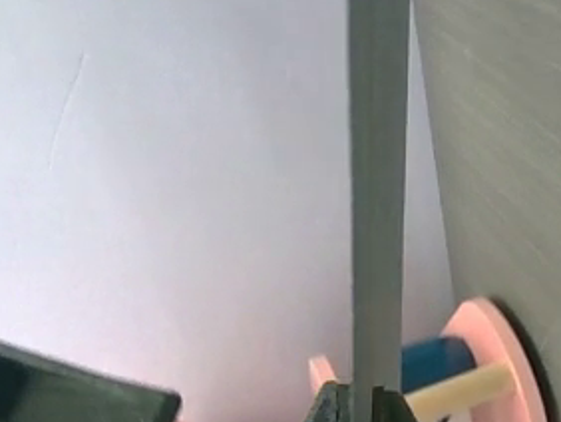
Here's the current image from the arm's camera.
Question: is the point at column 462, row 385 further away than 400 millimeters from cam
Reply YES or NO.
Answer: YES

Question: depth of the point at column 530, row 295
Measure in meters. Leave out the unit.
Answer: 0.597

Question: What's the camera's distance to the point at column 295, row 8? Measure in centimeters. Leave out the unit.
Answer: 76.7

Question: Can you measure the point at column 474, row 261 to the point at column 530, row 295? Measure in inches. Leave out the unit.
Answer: 4.5

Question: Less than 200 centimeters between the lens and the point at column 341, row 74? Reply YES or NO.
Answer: YES

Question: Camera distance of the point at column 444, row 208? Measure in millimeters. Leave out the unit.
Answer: 756

